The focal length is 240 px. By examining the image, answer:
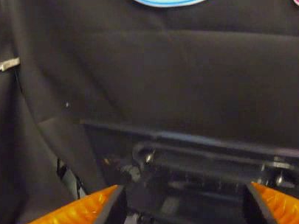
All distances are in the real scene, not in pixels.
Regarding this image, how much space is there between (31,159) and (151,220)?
0.814 metres

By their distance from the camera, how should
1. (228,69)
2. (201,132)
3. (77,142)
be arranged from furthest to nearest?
(77,142) > (201,132) > (228,69)

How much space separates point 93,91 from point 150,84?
0.723ft

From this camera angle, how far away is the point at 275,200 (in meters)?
0.116

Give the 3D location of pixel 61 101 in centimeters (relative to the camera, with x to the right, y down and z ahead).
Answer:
(-33.3, -4.0, 87.3)

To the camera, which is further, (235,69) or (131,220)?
(235,69)

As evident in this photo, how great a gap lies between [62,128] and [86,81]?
0.305 metres

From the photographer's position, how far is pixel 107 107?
0.774 meters

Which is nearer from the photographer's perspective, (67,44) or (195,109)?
(195,109)

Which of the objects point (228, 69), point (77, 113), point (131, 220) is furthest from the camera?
point (77, 113)

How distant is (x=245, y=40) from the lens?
46.2 cm

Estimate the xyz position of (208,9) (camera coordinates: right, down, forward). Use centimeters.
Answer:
(12.1, -25.2, 46.1)

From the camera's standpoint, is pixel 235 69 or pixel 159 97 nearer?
pixel 235 69

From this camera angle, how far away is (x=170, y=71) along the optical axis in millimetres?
592

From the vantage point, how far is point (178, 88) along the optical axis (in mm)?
607

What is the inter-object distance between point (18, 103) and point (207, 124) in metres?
0.725

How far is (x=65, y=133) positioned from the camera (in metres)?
0.951

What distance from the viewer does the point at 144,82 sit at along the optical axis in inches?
25.50

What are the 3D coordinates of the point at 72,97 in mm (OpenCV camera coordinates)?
(-275, -54, 833)

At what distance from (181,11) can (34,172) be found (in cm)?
99.8

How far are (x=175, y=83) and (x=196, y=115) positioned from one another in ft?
0.368

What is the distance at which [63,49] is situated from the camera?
2.387 ft

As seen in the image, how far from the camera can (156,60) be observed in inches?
23.29
